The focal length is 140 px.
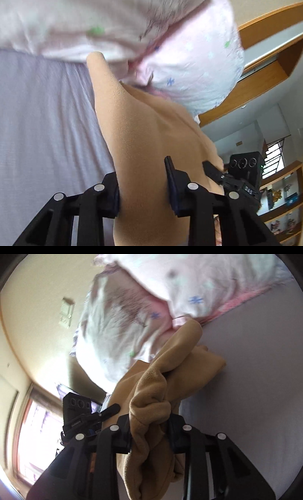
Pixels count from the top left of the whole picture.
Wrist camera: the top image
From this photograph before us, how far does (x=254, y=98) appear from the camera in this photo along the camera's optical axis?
55.48 inches

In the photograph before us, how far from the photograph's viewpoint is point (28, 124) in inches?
3.88

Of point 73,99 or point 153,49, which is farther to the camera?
point 153,49

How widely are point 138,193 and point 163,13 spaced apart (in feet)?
0.86

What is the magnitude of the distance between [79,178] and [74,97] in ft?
0.36

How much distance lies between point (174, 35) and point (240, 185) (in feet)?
1.09

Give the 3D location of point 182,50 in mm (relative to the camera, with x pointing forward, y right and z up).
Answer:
(294, 75, 173)

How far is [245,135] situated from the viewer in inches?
149.90

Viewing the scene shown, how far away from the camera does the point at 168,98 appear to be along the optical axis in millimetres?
470

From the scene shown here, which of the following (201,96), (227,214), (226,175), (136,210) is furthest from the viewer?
(201,96)

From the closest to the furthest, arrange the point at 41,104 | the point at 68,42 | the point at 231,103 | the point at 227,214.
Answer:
the point at 227,214 → the point at 41,104 → the point at 68,42 → the point at 231,103

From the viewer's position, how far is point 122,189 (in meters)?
0.08

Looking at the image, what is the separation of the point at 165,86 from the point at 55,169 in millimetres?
334

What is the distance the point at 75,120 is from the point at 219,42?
383 millimetres

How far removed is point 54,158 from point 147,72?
269mm

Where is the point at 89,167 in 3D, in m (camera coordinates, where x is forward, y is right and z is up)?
(0.140, -0.070, -0.051)

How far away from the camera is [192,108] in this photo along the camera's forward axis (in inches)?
21.19

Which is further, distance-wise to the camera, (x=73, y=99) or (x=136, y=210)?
(x=73, y=99)

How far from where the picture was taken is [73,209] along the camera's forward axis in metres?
0.06

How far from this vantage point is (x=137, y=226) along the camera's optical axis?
0.07 metres

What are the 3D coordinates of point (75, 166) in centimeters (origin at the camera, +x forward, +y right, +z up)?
(12.7, -8.1, -4.6)

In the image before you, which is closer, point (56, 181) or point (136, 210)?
point (136, 210)

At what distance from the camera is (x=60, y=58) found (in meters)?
0.16
